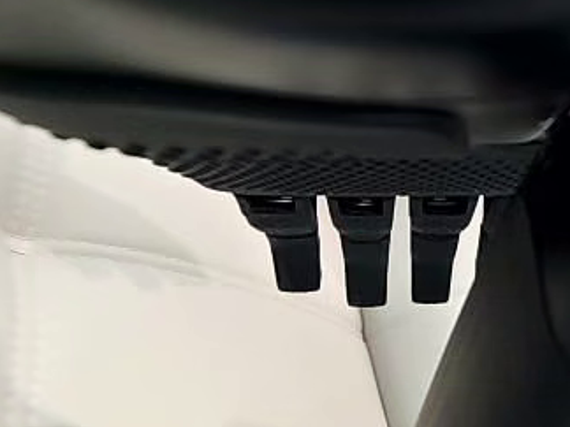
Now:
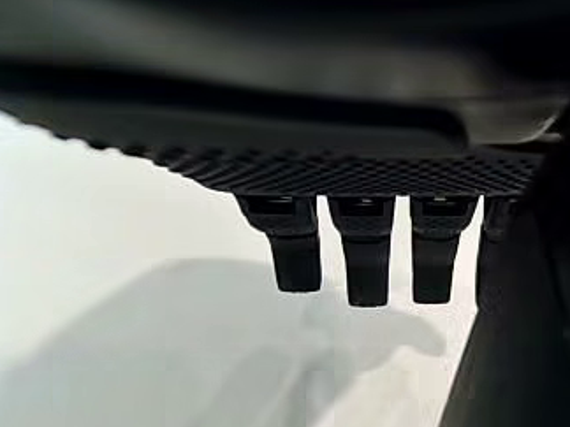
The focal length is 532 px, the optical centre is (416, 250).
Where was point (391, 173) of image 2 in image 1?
on the gripper
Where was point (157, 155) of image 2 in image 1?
on the gripper
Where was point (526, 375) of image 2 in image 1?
on the gripper
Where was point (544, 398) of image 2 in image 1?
on the gripper
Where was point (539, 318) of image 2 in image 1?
on the gripper
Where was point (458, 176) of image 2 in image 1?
on the gripper
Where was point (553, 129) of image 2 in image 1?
on the gripper
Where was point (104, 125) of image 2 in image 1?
on the gripper
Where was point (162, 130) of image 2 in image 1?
on the gripper
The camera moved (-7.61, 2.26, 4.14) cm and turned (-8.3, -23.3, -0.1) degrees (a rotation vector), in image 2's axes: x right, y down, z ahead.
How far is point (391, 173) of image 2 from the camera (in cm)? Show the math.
Same point in image 1: it moves with the camera, so can't triangulate
Depth by eye ~ 8.0 cm
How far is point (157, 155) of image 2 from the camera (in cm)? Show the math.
Same point in image 1: it moves with the camera, so can't triangulate
Depth by eye ~ 7.6 cm
